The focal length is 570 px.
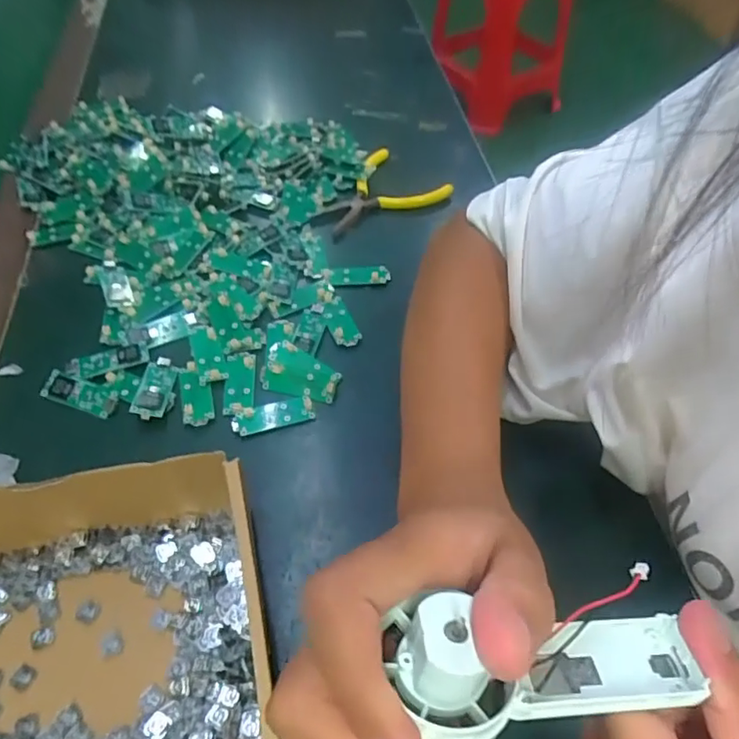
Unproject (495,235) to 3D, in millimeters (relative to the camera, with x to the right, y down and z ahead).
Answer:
(74, -78, 340)

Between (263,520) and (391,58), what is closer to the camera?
(263,520)

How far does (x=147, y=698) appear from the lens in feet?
0.823

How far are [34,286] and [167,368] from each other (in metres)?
0.143

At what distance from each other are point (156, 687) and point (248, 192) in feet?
1.298

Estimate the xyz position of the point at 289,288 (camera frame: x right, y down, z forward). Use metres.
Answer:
(-0.060, -0.060, 0.439)

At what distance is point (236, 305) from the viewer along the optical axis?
0.409 meters

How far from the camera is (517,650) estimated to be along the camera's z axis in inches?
4.94

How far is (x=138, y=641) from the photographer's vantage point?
0.885ft

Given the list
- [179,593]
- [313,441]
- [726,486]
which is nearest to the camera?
[726,486]

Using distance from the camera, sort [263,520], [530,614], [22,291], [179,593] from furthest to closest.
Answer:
[22,291], [263,520], [179,593], [530,614]

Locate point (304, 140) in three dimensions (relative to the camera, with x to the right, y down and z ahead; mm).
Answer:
(-59, -213, 556)

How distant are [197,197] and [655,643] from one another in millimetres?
474

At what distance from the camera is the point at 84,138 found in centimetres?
54.1

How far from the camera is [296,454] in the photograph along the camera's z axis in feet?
1.142

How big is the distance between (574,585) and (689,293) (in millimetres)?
191

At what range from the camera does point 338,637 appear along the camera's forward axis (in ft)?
0.412

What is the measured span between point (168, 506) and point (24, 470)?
0.099m

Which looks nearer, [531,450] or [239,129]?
[531,450]

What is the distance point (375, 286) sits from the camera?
44.5cm

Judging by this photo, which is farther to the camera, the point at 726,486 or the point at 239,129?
the point at 239,129

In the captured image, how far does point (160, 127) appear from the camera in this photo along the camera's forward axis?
553 millimetres

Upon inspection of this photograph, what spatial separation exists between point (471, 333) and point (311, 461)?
123mm
